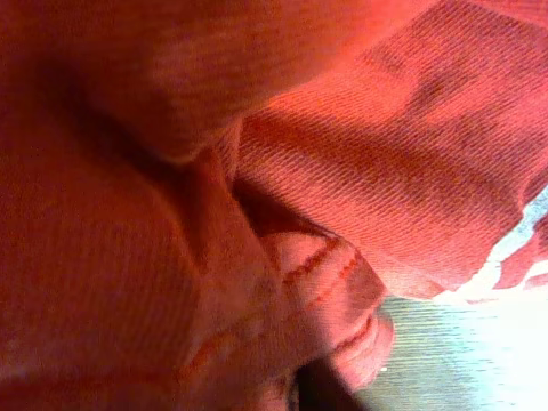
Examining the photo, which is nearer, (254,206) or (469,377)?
(254,206)

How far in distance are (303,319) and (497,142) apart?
52 millimetres

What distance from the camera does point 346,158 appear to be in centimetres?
7.3

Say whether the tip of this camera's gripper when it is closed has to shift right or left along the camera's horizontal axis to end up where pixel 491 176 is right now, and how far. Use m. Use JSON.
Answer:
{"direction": "right", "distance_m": 0.046}

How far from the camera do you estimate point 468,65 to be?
0.073 m

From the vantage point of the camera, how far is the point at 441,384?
14.3 cm

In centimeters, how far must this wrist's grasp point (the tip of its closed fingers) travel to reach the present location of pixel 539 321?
9.3

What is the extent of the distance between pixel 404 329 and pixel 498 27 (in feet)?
0.309

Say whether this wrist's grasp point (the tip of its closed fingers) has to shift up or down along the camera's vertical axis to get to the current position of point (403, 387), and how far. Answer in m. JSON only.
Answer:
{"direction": "down", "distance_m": 0.038}

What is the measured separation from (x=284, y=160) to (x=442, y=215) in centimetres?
3.2

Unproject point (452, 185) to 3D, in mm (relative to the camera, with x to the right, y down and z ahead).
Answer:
(35, -4, 73)

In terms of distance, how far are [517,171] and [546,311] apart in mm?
71

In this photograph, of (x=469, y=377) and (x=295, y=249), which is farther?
(x=469, y=377)

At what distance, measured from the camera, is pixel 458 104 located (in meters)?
0.073

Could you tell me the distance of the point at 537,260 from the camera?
0.260 feet

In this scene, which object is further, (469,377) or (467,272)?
(469,377)

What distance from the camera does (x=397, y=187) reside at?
73 millimetres

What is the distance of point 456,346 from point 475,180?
0.082m

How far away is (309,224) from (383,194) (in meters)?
0.016

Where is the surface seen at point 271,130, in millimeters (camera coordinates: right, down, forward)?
(-1, -15, 73)

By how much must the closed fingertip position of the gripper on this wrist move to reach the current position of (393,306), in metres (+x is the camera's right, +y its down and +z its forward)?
(0.042, -0.001, 0.026)

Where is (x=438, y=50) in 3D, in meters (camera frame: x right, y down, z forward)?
(0.032, -0.030, 0.072)

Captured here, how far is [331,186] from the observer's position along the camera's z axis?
73 mm

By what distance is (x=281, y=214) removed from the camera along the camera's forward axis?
0.255 feet

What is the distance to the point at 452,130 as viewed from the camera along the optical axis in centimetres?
7.3
